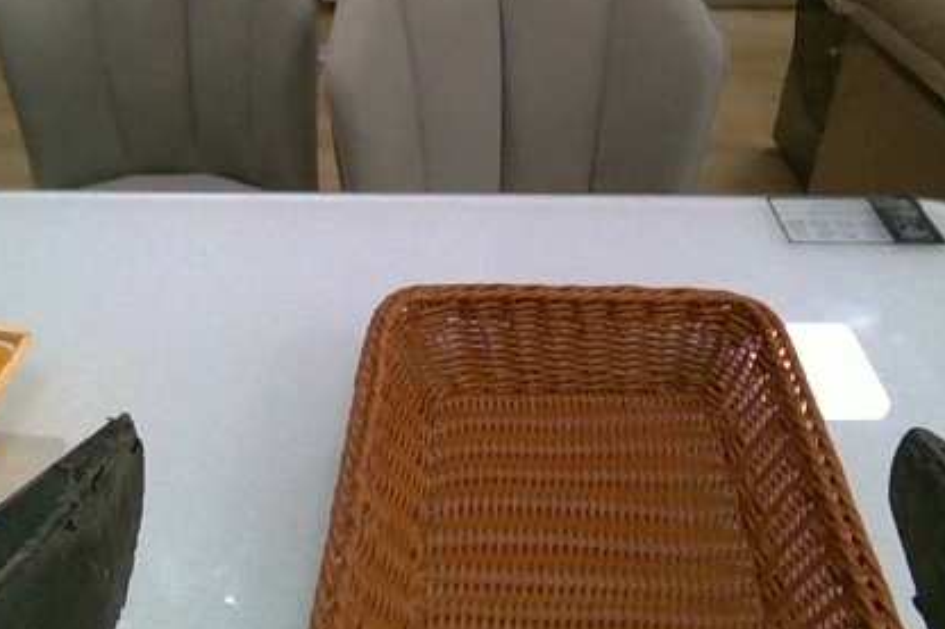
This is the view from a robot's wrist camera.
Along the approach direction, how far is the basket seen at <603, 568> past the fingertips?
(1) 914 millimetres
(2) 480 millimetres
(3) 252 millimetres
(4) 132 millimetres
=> (3) 252 millimetres
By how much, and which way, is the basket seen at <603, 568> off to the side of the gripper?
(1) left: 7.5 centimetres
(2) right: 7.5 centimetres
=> (2) right: 7.5 centimetres
